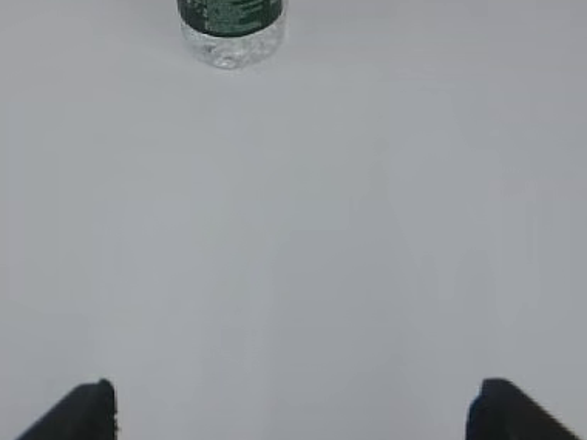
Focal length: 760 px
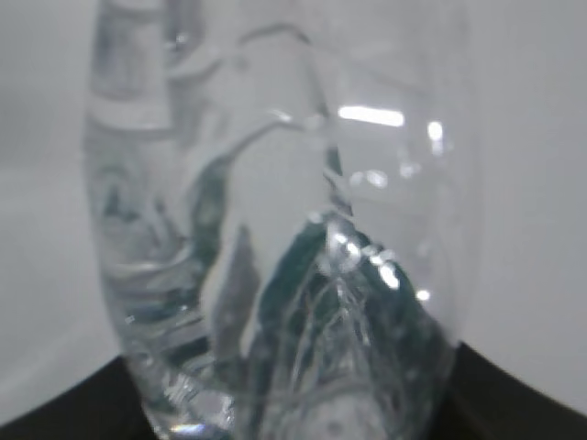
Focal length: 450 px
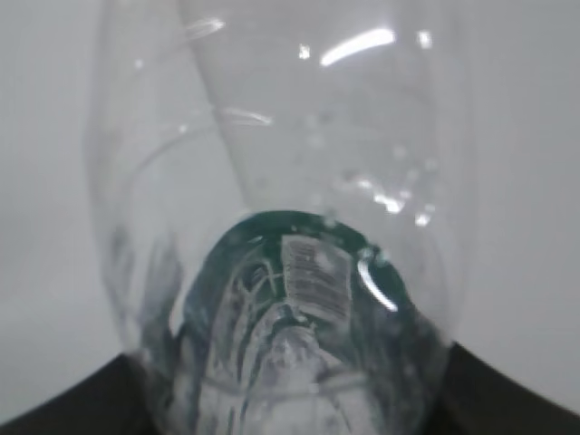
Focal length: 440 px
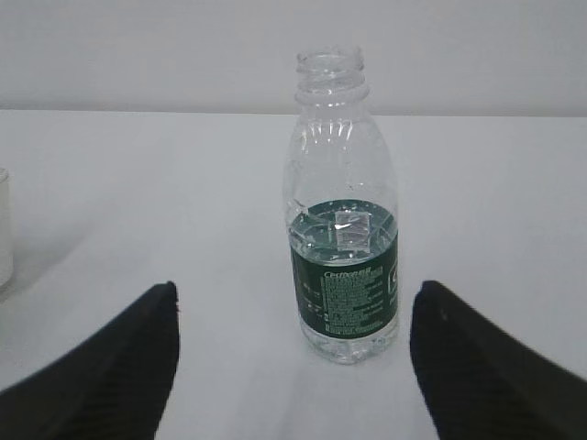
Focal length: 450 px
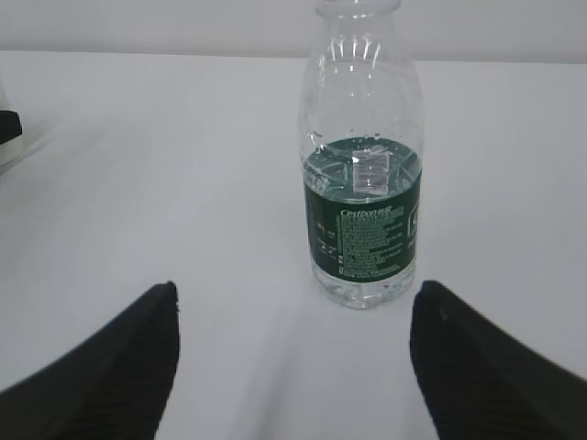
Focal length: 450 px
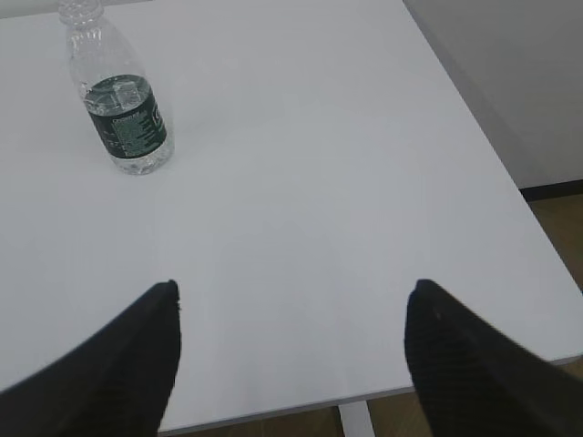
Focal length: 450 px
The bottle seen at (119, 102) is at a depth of 38.2cm.
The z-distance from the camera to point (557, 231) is 134.0cm.
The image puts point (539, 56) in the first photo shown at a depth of 44.4cm.
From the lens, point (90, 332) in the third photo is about 22.8cm away.
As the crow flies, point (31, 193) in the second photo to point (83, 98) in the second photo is 5.0cm.
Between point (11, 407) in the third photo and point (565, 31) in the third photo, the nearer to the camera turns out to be point (11, 407) in the third photo.
